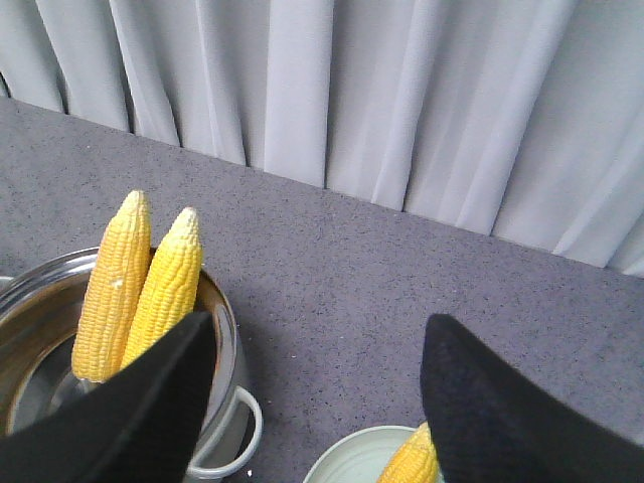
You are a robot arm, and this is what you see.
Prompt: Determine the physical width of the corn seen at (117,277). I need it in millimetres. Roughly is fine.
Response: Roughly 43 millimetres.

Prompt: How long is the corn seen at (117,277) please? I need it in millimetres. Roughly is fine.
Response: Around 176 millimetres long.

